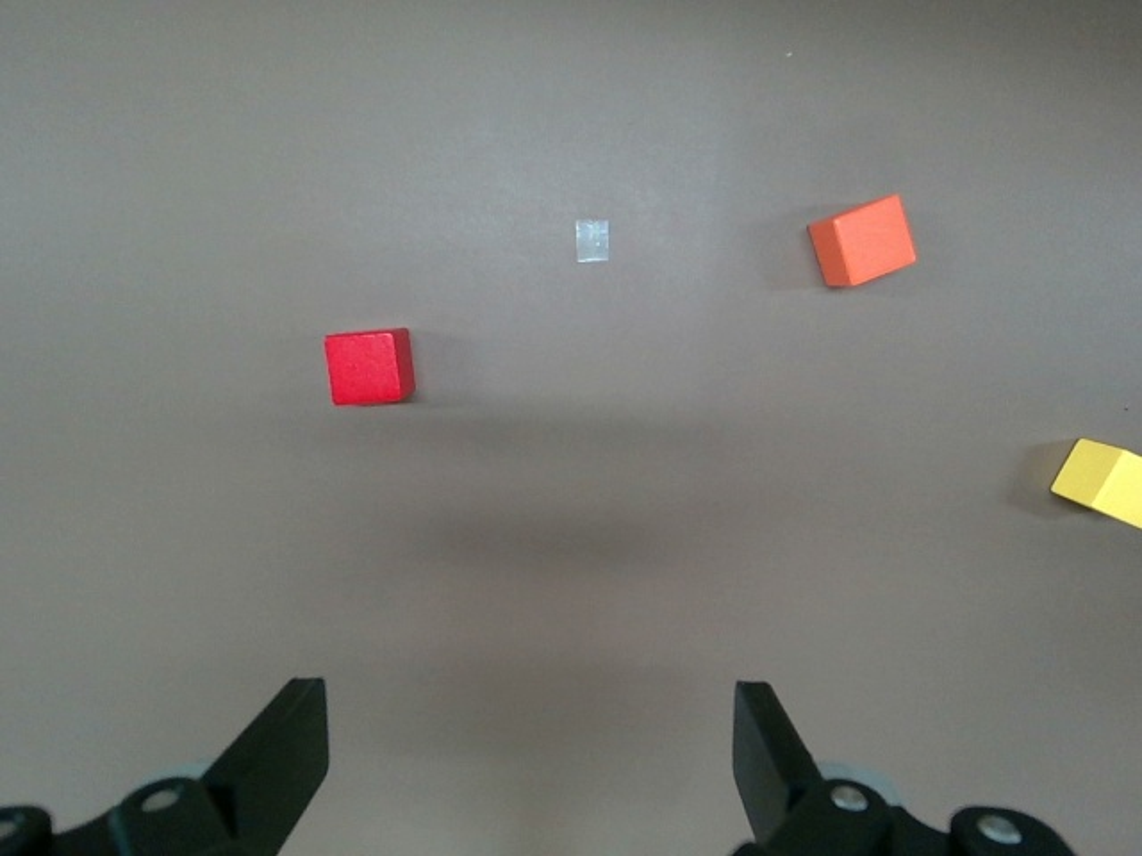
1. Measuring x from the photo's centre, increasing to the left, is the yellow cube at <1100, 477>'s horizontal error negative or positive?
negative
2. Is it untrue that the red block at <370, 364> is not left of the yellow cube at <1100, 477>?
yes
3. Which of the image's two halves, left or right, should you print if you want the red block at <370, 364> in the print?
left
